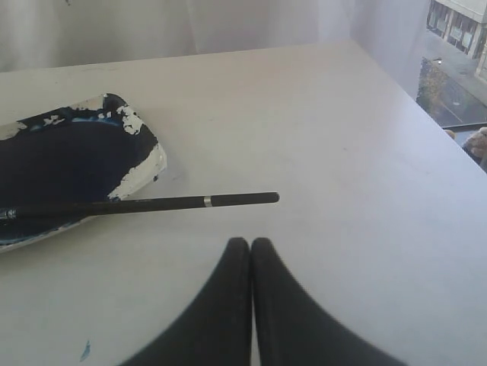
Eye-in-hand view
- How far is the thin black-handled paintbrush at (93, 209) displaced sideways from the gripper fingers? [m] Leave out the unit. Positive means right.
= -0.130
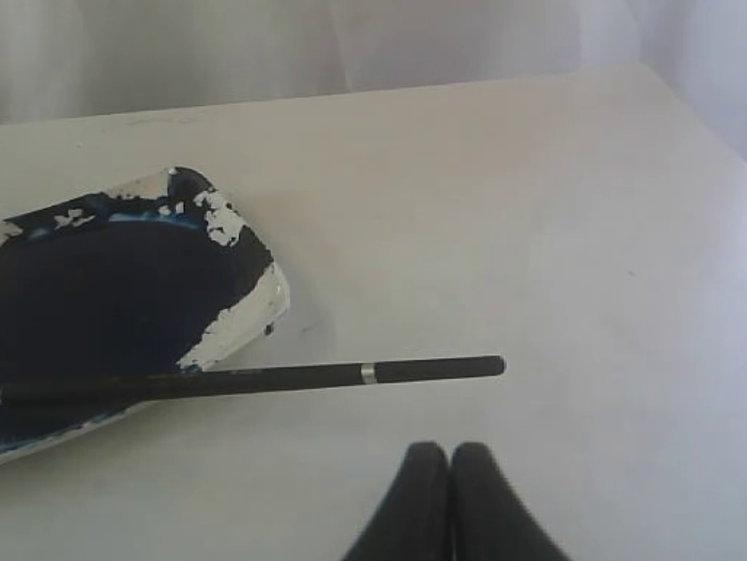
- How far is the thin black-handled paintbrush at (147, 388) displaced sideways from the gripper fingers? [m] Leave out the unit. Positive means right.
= -0.131
